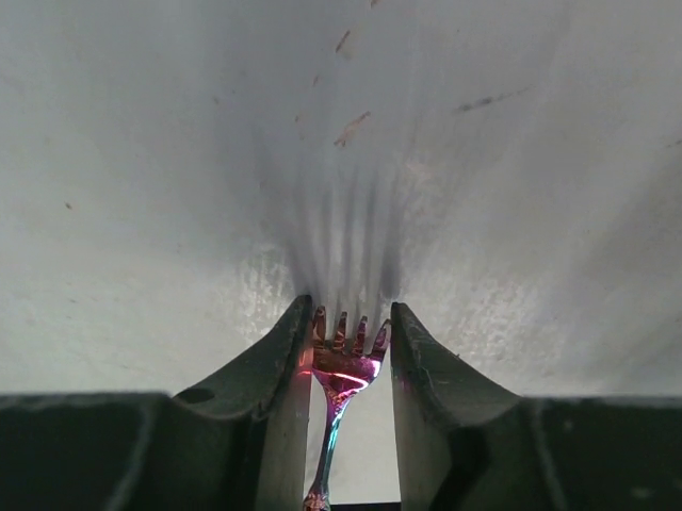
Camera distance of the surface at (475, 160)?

118 mm.

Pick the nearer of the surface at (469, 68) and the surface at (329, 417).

The surface at (469, 68).

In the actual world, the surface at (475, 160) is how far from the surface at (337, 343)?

79 mm.

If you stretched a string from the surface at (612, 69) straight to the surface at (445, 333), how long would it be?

101 mm.

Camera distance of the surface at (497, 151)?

117 mm.

